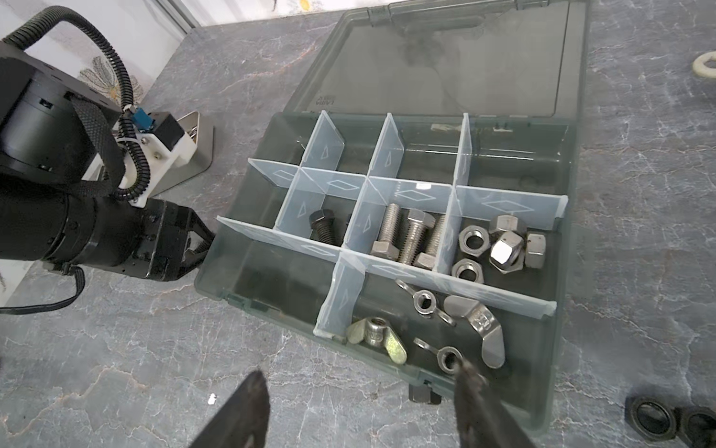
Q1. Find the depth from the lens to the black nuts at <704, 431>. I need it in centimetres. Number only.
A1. 17.9

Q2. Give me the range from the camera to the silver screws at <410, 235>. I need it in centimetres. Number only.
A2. 27.7

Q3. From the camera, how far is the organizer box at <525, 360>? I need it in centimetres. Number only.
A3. 22.9

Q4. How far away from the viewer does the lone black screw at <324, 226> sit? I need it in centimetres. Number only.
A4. 31.7

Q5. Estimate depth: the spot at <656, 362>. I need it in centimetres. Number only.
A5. 20.6

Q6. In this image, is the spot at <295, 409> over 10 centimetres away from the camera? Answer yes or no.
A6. yes

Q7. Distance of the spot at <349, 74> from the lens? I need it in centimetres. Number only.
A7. 40.8

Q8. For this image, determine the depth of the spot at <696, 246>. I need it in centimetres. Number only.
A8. 21.8

